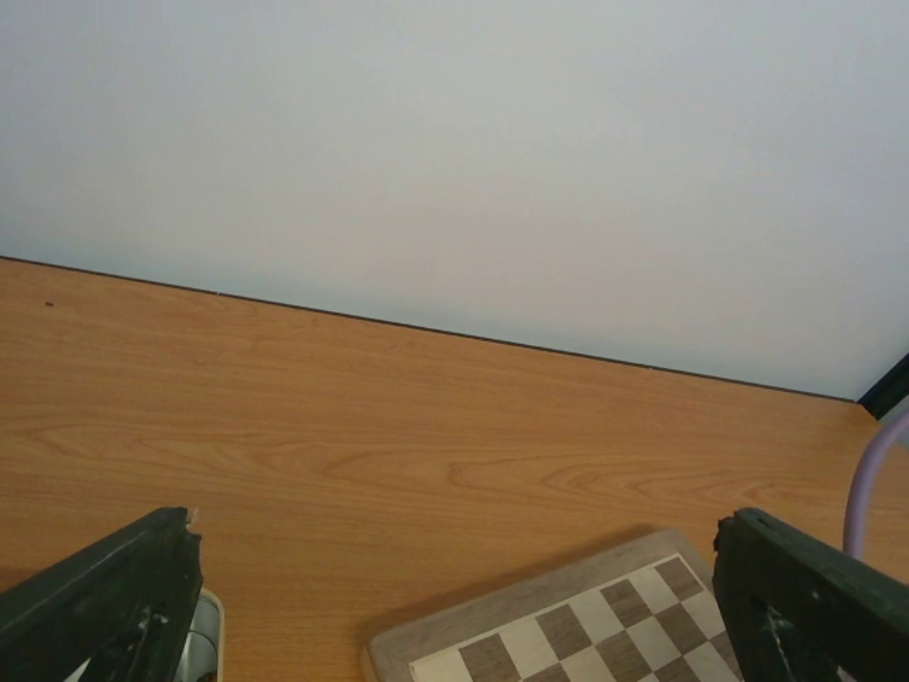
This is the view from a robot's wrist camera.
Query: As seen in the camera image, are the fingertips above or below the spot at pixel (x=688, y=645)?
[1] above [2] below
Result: [1]
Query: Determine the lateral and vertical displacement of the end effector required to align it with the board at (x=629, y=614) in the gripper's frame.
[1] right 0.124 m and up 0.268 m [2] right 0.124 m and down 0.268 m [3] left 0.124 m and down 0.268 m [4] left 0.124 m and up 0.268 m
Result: [2]
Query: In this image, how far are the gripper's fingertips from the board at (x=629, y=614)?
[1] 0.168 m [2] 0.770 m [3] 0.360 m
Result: [3]
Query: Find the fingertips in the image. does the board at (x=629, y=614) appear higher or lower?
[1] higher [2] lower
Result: [2]
